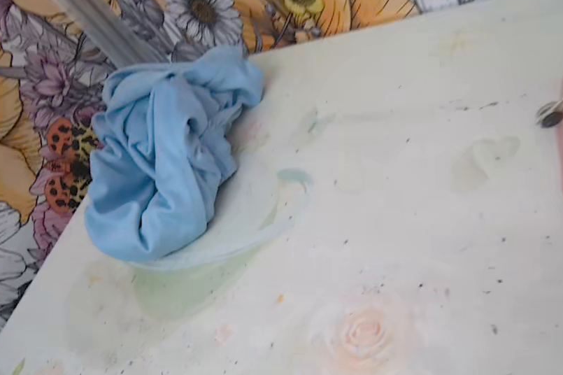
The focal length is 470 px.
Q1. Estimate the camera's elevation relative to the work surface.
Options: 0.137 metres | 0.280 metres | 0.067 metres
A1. 0.280 metres

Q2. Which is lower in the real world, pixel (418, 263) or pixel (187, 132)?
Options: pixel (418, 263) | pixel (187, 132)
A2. pixel (418, 263)

